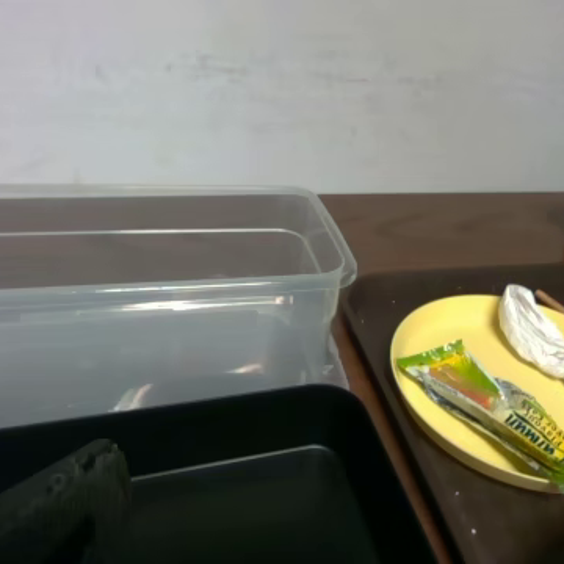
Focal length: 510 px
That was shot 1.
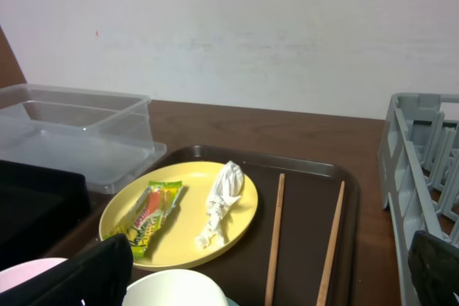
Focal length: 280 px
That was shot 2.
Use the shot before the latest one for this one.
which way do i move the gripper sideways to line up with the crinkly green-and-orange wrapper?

right

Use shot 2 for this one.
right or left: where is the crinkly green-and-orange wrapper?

left

